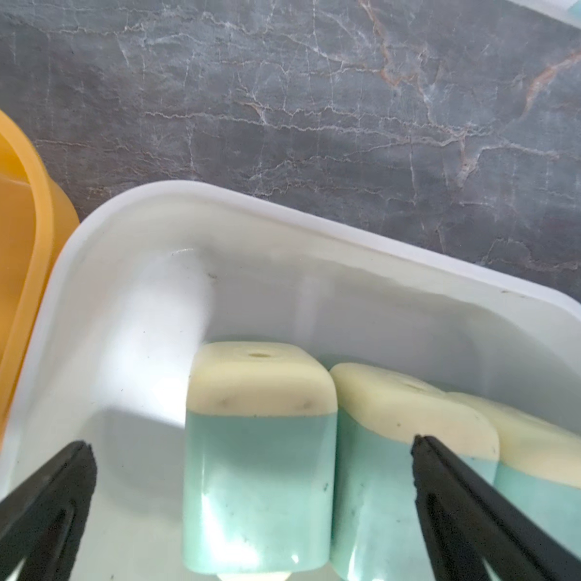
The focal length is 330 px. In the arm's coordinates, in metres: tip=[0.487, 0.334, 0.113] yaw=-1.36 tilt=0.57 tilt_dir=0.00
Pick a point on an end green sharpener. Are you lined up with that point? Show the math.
End green sharpener: at (259, 472)
Going straight down, the gripper lands at: (247, 450)
Error right in the picture: about 0.004 m
Error up in the picture: about -0.008 m
Picture right, in the arm's axes = (cos(yaw), sin(yaw)) = (cos(-1.36), sin(-1.36)) = (0.209, -0.978)
Picture up, in the arm's axes = (-sin(yaw), cos(yaw)) = (0.978, 0.209)
Move = error right * picture right + error up * picture up = 0.004 * (0.209, -0.978) + (-0.008) * (0.978, 0.209) = (-0.007, -0.006) m
New position = tip + move = (0.487, 0.334) + (-0.007, -0.006) = (0.480, 0.328) m
Distance to move = sqrt((-0.007)^2 + (-0.006)^2) = 0.009 m
Lined up (within 0.02 m)? 0.009 < 0.02, so yes
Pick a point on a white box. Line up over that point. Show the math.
White box: at (245, 201)
Going straight down, the gripper lands at: (247, 450)
Error right in the picture: about 0.000 m
Error up in the picture: about 0.083 m
Picture right, in the arm's axes = (cos(yaw), sin(yaw)) = (cos(-1.36), sin(-1.36)) = (0.209, -0.978)
Picture up, in the arm's axes = (-sin(yaw), cos(yaw)) = (0.978, 0.209)
Move = error right * picture right + error up * picture up = 0.000 * (0.209, -0.978) + 0.083 * (0.978, 0.209) = (0.081, 0.017) m
New position = tip + move = (0.487, 0.334) + (0.081, 0.017) = (0.568, 0.351) m
Distance to move = sqrt(0.081^2 + 0.017^2) = 0.083 m
Already lined up (within 0.02 m)? 0.083 >= 0.02, so no
